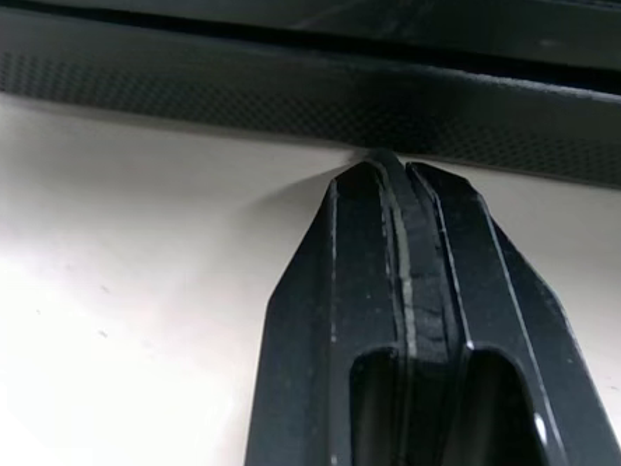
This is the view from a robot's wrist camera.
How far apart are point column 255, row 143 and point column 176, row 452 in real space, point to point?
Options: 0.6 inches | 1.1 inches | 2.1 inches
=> 2.1 inches
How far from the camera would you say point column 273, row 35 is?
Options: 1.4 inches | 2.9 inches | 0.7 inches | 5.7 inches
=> 2.9 inches
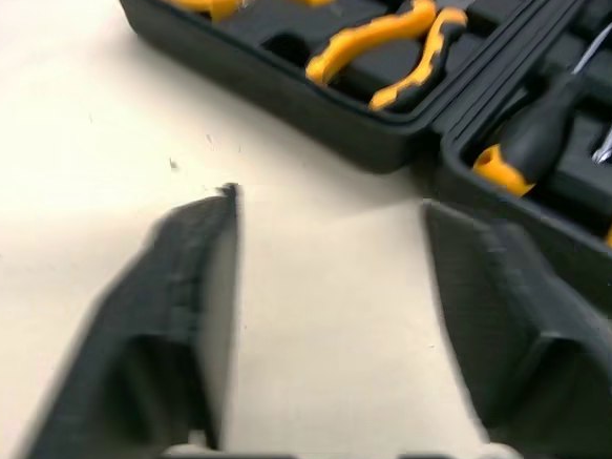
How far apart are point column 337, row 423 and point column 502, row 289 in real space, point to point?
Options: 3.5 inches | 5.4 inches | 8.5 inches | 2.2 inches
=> 3.5 inches
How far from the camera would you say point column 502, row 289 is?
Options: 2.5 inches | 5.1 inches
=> 2.5 inches
